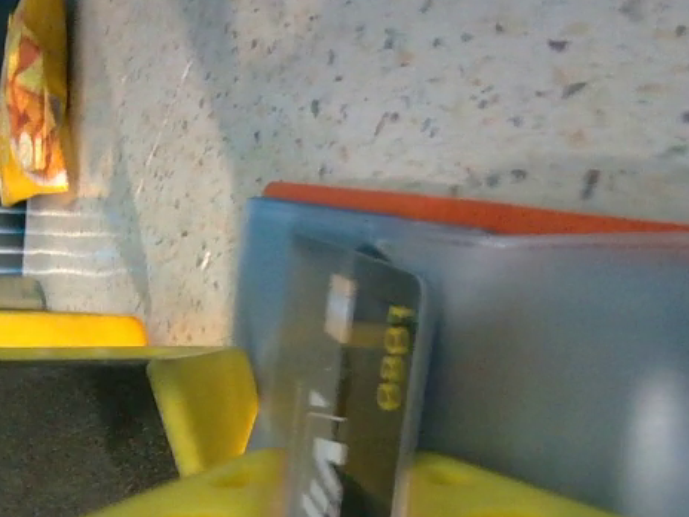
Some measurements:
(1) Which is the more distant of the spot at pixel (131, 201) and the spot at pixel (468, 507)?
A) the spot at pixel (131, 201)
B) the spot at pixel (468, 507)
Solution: A)
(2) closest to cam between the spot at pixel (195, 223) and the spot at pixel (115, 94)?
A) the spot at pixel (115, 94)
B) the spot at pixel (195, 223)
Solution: B)
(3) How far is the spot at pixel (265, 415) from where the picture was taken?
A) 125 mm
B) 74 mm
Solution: A)
